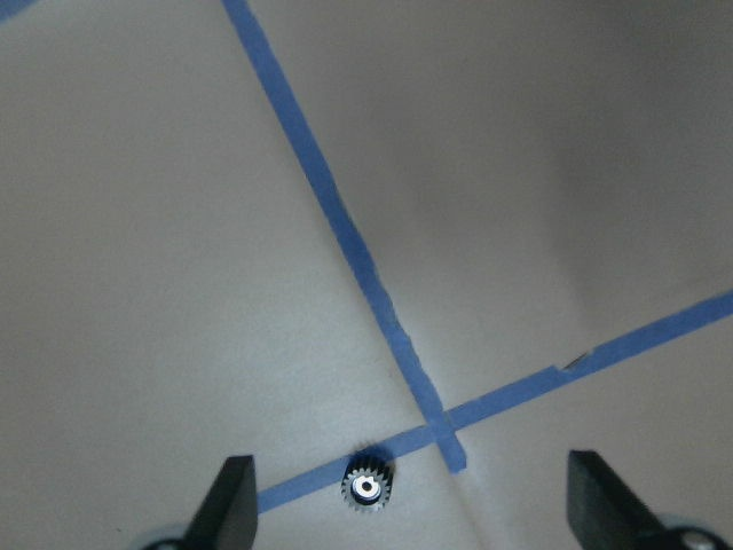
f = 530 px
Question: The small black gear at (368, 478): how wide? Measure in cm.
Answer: About 2.2 cm

